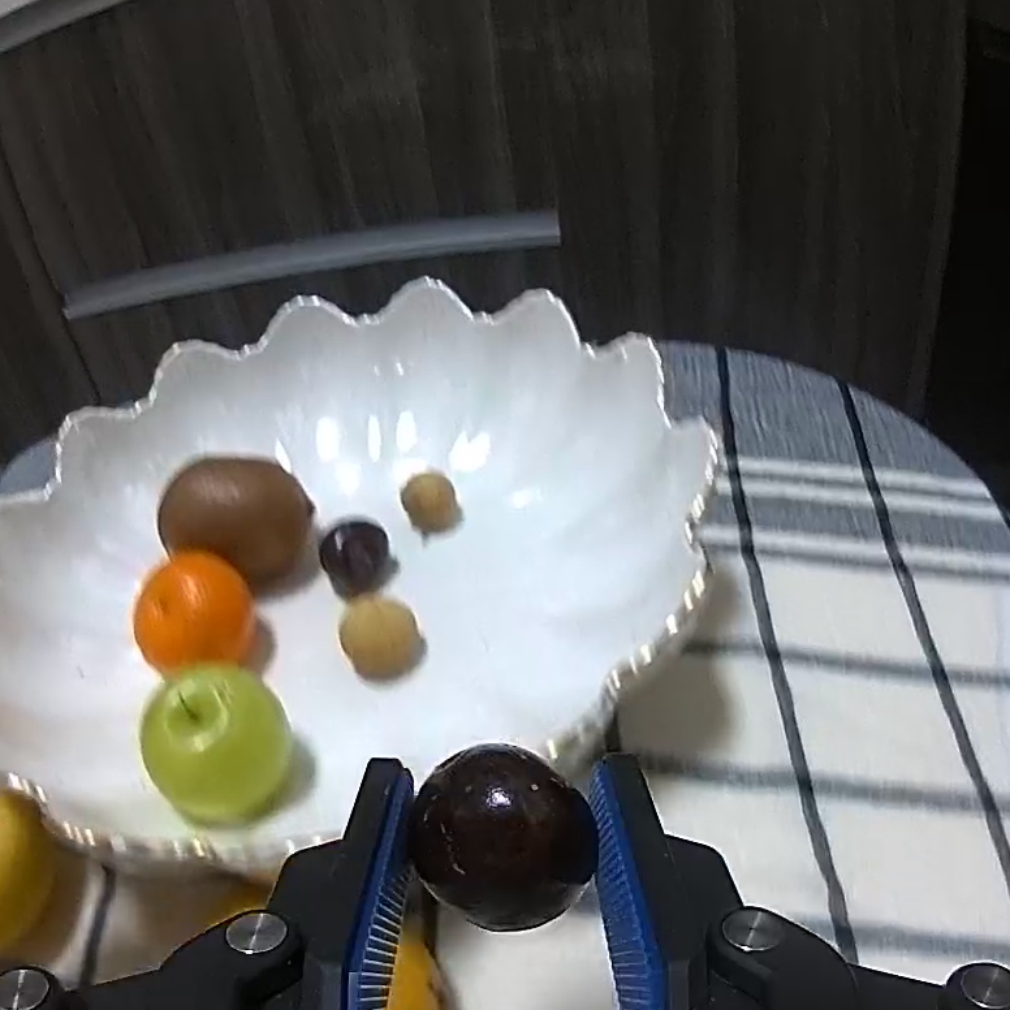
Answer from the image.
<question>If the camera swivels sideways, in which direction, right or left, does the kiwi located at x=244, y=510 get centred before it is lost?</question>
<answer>left</answer>
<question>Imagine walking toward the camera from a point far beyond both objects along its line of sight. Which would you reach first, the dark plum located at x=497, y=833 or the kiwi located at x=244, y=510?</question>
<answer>the kiwi</answer>
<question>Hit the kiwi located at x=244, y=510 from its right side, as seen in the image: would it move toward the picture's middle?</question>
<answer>no</answer>
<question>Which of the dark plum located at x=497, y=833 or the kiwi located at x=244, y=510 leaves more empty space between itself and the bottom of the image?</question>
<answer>the kiwi</answer>
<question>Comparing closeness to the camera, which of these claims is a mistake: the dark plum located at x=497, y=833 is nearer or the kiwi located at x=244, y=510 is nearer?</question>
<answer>the kiwi is nearer</answer>
